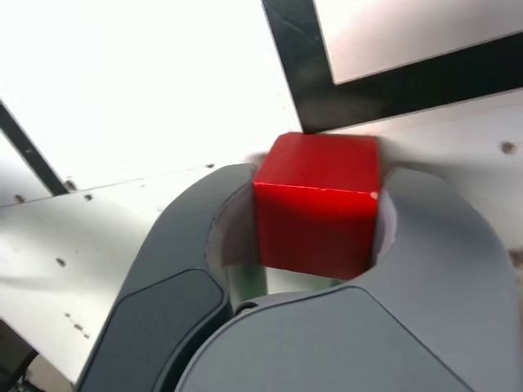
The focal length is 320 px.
<question>Does the red cube have a width larger than 2.9 centimetres? Reply YES or NO.</question>
<answer>YES</answer>
